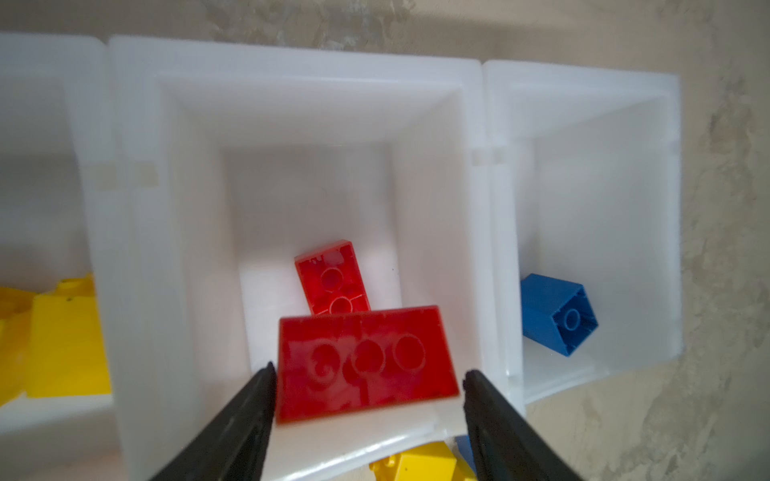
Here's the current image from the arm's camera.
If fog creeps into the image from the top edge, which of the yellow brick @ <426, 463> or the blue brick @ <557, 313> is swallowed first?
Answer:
The blue brick
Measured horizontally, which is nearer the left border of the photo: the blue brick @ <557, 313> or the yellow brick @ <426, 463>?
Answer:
The yellow brick
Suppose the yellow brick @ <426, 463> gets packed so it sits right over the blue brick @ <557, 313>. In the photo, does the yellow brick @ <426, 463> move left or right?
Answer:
Right
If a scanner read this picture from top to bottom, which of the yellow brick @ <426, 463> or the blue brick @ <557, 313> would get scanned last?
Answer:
The yellow brick
